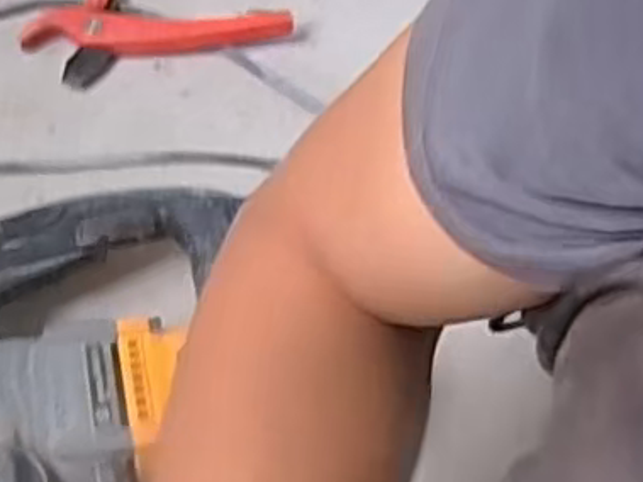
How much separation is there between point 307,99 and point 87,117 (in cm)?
17.1

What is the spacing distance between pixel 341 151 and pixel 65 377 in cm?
27.5

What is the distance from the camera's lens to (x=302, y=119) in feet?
2.559

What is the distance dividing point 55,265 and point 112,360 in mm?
93

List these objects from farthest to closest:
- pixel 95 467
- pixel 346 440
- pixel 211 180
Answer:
pixel 211 180 > pixel 95 467 > pixel 346 440

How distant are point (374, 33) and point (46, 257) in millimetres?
363

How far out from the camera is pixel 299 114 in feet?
2.569

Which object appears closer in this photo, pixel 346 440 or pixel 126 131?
pixel 346 440

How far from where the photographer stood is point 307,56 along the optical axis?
832 mm

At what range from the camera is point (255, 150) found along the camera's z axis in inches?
29.73

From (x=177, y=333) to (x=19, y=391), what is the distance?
0.095 m

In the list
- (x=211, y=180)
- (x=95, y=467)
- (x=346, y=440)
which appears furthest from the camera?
(x=211, y=180)

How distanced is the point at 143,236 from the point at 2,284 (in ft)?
0.311

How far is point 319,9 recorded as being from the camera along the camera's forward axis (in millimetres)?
861

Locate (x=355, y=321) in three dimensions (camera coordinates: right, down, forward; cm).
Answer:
(1.0, 2.6, 33.4)

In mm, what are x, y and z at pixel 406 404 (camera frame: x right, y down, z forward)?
(26, 53, 338)

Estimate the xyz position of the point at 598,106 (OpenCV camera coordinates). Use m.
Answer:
(0.050, -0.025, 0.200)

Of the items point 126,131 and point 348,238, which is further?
point 126,131

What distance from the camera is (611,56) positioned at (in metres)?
0.194

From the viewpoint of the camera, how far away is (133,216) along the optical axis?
63.8cm

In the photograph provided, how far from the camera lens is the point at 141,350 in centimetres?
55.6

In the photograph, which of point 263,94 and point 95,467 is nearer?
point 95,467

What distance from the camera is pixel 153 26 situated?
2.610 feet
